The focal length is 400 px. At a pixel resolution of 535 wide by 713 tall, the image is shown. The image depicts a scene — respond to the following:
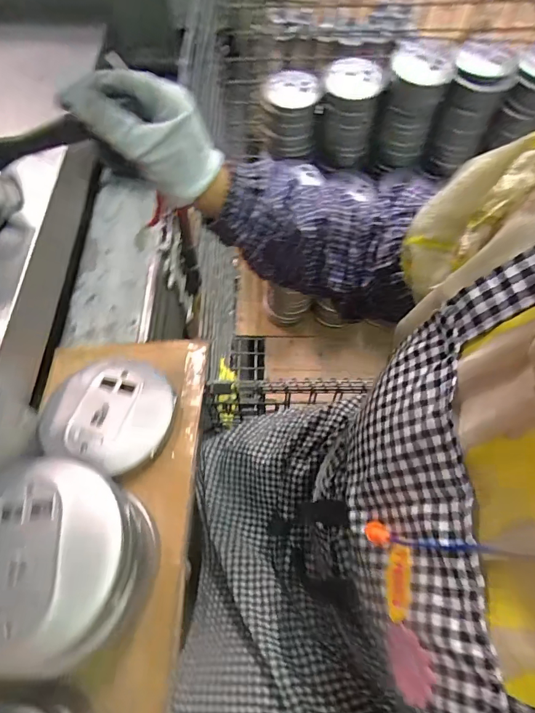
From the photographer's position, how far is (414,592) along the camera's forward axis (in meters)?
0.234

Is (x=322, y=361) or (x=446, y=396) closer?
(x=446, y=396)

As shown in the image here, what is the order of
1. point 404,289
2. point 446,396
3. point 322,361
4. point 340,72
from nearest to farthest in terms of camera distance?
1. point 446,396
2. point 404,289
3. point 340,72
4. point 322,361

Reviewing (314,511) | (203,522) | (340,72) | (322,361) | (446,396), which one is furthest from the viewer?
(322,361)

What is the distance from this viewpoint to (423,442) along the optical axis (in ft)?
0.815

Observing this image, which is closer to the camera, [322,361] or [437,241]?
[437,241]

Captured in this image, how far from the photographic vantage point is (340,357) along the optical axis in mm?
1177

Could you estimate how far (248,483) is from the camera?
2.056 feet

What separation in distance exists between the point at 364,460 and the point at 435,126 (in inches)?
39.18

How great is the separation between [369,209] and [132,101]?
219 millimetres

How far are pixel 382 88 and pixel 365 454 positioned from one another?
0.950 metres

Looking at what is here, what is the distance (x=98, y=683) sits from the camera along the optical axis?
1.031 feet

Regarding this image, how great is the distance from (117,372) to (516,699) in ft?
1.328

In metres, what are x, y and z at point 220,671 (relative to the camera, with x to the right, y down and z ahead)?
(-0.060, 0.401, 0.488)

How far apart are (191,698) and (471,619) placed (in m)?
0.454

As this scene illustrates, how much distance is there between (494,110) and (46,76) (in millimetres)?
953

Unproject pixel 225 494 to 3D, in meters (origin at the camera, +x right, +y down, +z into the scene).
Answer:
(-0.067, 0.226, 0.637)

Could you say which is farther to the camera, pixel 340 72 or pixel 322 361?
pixel 322 361

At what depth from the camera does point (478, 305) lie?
0.232m

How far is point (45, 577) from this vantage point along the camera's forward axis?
26.6 centimetres

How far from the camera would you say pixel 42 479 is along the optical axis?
0.973ft

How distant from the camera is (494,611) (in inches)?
7.52

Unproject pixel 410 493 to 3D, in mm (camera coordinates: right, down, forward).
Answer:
(93, 90, 259)
